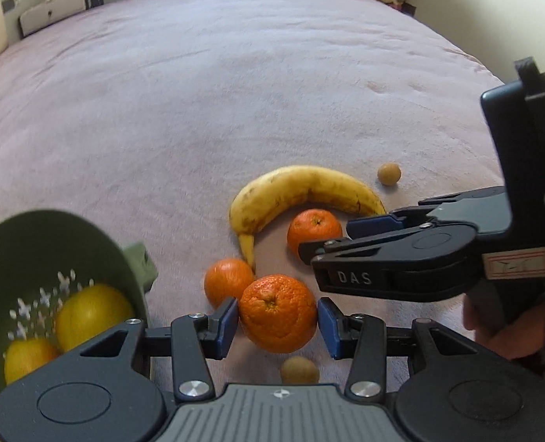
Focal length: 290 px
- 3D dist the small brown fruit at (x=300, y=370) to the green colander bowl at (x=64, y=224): 199 mm.
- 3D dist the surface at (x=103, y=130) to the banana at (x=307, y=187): 294 mm.
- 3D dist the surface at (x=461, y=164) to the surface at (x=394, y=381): 308 mm.
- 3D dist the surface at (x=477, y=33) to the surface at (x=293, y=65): 1716 mm.
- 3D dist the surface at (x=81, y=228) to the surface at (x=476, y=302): 245 mm.
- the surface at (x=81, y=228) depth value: 175 mm.
